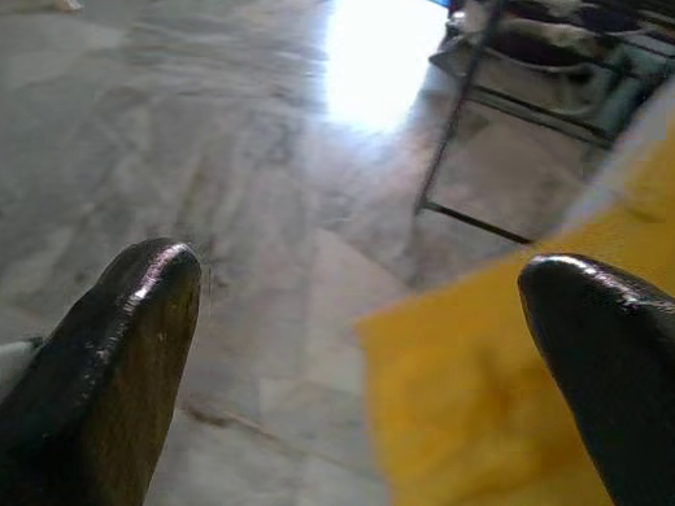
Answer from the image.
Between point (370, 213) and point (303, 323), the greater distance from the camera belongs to point (370, 213).
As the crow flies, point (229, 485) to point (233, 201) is 60 cm.
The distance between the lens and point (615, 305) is 8 cm.
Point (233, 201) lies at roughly 115 cm from the camera.
